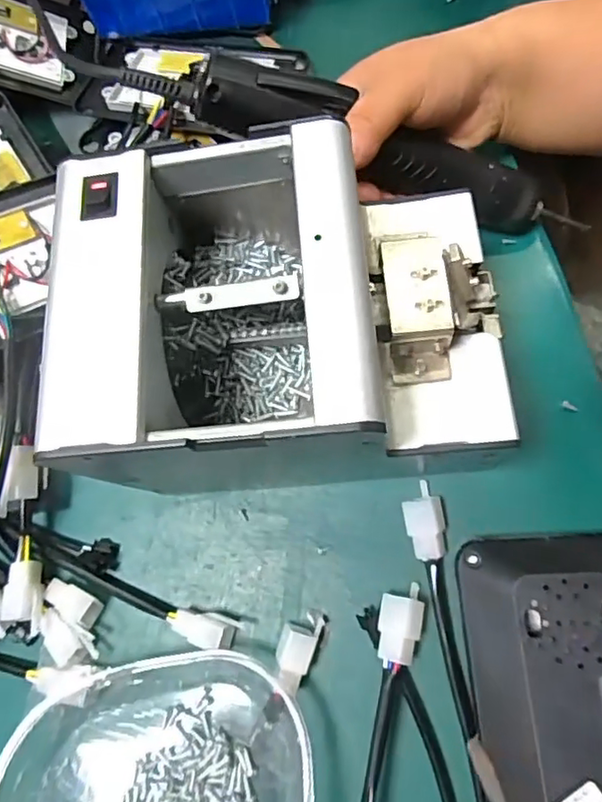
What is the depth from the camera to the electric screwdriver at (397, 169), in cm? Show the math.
Edges: (125, 68), (579, 228)
Physical span across the view ≈ 26.0 cm
Apparent span = √((579 − 125)² + (228 − 68)²) = 481 px
Focal length ≈ 580 px
Distance = focal length × physical span ÷ apparent span = 580 × 26.0 ÷ 481 = 31.4 cm
